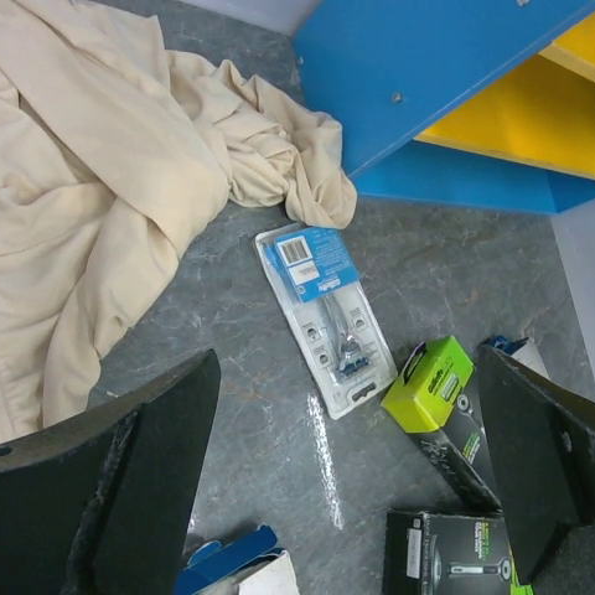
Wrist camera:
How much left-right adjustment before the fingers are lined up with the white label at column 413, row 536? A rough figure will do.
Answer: right 2 in
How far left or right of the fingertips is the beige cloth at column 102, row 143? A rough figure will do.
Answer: left 8 in
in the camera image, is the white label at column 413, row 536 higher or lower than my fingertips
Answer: lower
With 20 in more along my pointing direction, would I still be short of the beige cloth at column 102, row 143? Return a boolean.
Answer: false
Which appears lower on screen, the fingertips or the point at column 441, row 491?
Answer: the point at column 441, row 491
